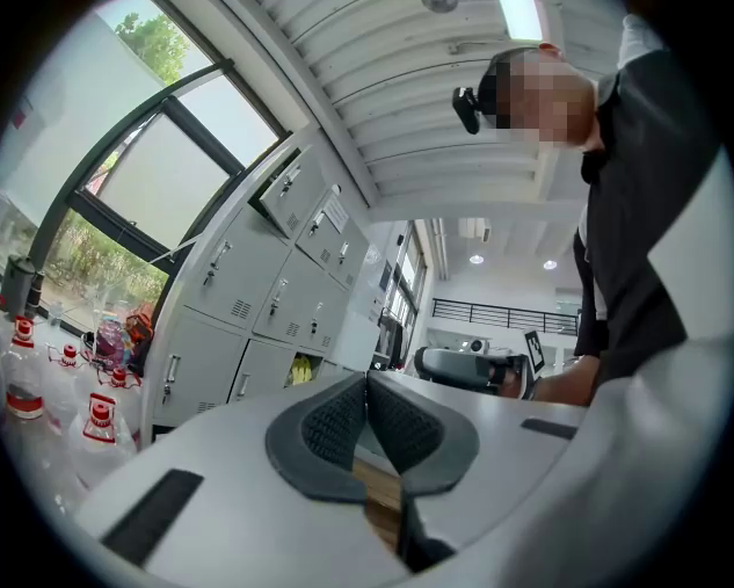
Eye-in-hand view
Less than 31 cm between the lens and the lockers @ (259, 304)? no
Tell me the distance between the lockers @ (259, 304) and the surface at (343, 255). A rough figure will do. 64 cm
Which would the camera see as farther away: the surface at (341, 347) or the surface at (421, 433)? the surface at (341, 347)
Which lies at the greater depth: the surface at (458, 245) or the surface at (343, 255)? the surface at (458, 245)
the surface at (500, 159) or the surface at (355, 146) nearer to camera the surface at (500, 159)
